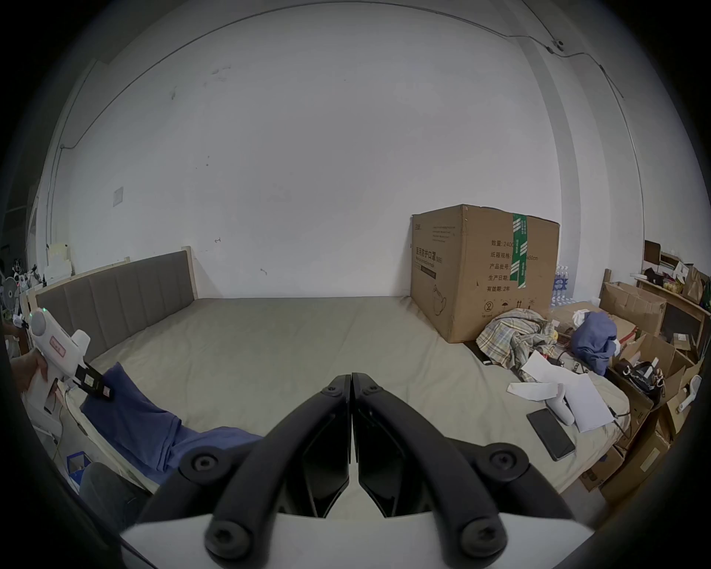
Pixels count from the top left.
How much further from the camera does the surface at (402, 179) appear to be than the surface at (417, 357)? Give it in meters. Leave out the unit.
Answer:
0.483
Measure the straight-line distance from the surface at (199, 378) to the surface at (417, 357). Give it in meters. Leave out the unit.
Answer:
0.685
What's the camera depth reading for the surface at (199, 378)? Give it in meters. Leave out the unit.
Answer:
0.480
The surface at (227, 222) — depth? Give it in meters. Leave out the unit.
Answer:
1.166
